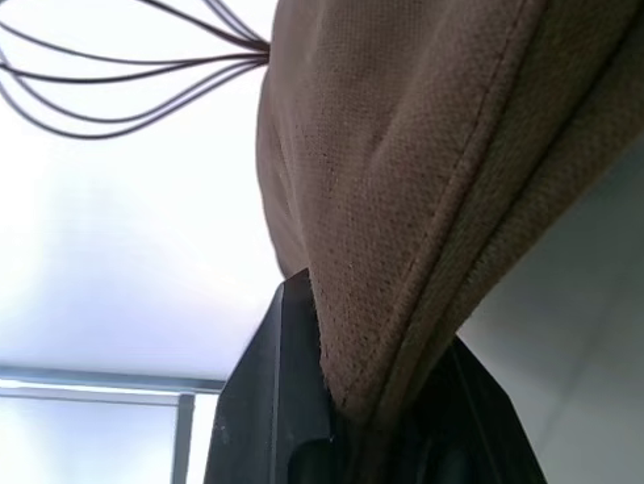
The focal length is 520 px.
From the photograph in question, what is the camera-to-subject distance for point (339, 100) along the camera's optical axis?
9.0 centimetres

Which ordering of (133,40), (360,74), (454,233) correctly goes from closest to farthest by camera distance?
(454,233)
(360,74)
(133,40)

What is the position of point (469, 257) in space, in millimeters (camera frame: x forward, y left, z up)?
(58, -16, -2)

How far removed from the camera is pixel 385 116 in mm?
77

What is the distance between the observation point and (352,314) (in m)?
0.064

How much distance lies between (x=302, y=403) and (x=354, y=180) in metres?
0.030

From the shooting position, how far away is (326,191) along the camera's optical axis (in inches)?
3.10

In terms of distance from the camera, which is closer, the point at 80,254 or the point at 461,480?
the point at 461,480

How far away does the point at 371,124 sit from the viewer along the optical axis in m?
0.079

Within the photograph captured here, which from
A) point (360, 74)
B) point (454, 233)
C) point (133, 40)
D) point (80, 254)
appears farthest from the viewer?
point (80, 254)

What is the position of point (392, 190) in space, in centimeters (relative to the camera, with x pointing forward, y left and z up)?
(6.3, -0.8, 0.6)

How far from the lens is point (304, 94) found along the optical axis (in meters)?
0.102

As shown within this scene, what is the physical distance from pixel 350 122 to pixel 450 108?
0.088ft

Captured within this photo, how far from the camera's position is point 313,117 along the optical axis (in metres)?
0.093

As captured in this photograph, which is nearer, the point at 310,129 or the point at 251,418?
the point at 251,418

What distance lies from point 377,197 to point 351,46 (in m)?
0.043

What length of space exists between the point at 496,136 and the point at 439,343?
2.5cm

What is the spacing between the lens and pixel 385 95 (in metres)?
0.082

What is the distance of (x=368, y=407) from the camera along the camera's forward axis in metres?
0.063

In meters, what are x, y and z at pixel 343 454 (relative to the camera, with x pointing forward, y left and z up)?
(0.065, -0.003, -0.027)

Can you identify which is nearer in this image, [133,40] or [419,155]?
[419,155]
